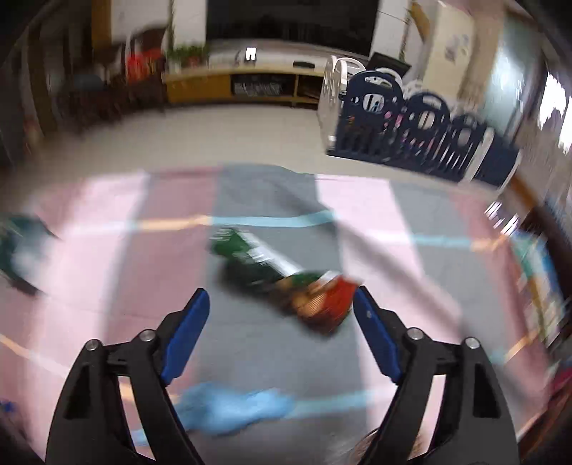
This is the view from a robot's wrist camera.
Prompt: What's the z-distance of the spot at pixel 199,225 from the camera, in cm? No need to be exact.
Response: 27 cm

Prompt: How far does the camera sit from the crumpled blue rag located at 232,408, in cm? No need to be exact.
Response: 13 cm

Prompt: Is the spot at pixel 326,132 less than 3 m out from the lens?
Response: Yes

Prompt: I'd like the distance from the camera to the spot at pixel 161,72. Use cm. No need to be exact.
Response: 142 cm

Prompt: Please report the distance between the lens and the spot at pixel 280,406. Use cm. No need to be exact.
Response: 14 cm

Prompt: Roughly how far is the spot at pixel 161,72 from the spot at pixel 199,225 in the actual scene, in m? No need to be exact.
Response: 2.16 m

